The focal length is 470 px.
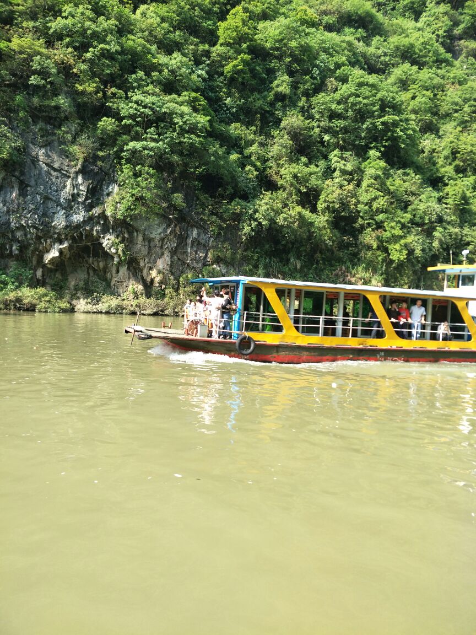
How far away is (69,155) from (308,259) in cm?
1812

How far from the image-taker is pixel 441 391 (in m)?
10.8

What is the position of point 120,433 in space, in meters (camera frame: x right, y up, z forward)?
(-1.50, -1.49, 6.09)

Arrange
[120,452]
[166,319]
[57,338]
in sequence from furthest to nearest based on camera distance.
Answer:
1. [166,319]
2. [57,338]
3. [120,452]

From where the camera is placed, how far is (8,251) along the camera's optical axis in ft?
97.6

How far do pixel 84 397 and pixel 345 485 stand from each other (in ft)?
15.8

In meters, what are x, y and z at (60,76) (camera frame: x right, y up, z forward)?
(-10.95, 14.90, 29.34)

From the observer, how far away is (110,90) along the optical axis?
30.4 meters

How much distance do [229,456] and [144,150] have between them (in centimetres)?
2755

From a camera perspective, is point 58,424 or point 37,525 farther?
point 58,424

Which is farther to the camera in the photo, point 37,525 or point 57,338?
point 57,338

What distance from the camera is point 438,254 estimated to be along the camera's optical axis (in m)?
37.3

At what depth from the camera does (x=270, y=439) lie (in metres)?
6.24

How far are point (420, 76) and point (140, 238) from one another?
3801cm

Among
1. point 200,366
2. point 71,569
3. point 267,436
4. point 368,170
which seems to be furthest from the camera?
point 368,170

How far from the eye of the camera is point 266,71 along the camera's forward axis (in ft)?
133

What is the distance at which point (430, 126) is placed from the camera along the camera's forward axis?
46406mm

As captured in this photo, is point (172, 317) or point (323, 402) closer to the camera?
point (323, 402)

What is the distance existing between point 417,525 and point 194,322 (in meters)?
10.8

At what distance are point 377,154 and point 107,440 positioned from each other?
36.4m

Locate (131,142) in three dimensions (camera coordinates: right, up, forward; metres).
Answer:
(-6.64, 10.89, 29.56)

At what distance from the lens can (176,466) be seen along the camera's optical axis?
5078 mm

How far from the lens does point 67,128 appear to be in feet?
99.0
